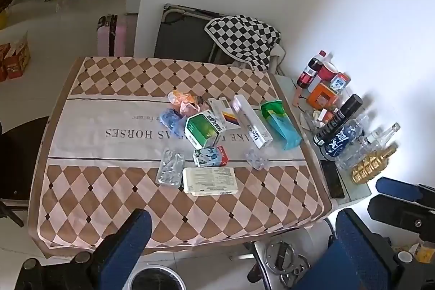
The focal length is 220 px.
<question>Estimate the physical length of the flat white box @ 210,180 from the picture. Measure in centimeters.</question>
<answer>That's around 14.2 centimeters.</answer>
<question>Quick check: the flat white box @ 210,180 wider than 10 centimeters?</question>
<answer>no</answer>
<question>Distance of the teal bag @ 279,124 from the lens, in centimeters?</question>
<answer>74.8 centimeters from the camera.</answer>
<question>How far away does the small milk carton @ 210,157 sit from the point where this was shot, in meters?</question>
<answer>It's about 0.579 meters away.</answer>
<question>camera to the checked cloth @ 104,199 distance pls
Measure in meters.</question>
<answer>Approximately 0.437 meters.</answer>
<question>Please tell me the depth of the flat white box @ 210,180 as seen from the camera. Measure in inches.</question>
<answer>The camera is 21.9 inches from the flat white box @ 210,180.</answer>
